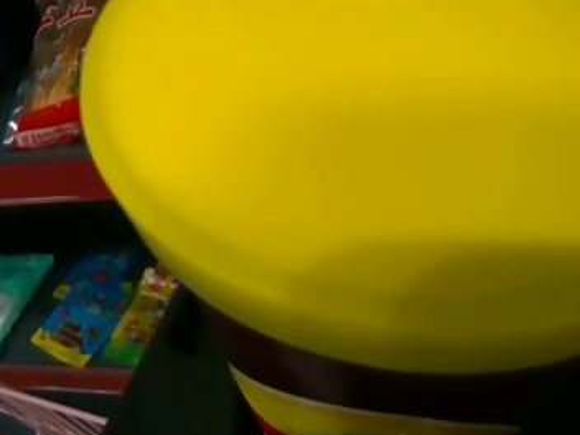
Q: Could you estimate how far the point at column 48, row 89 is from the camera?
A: Approximately 0.525 m.
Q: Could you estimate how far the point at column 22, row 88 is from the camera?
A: Approximately 0.558 m.
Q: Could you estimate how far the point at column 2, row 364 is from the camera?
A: Approximately 0.900 m.
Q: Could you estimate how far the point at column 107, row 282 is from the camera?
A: Approximately 0.921 m.
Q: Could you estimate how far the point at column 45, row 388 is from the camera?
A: Approximately 0.865 m.
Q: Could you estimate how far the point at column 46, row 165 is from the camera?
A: Approximately 0.513 m.
